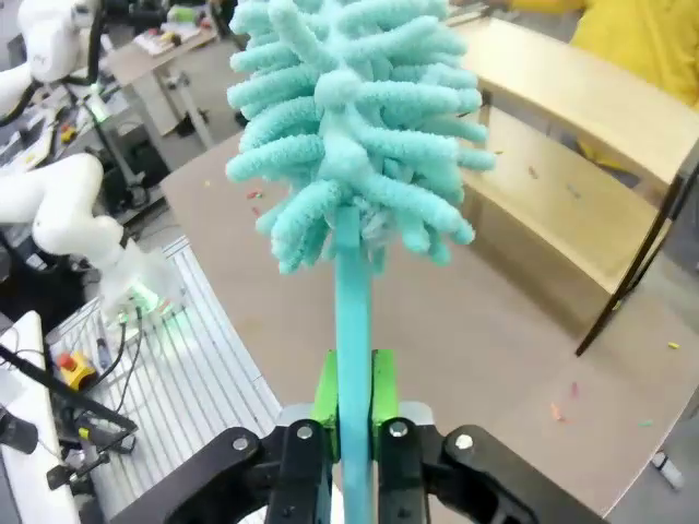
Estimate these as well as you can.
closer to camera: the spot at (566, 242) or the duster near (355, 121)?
duster near (355, 121)
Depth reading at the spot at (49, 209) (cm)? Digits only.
61.5
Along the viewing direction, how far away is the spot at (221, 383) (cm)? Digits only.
76.6
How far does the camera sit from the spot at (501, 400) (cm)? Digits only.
51.4
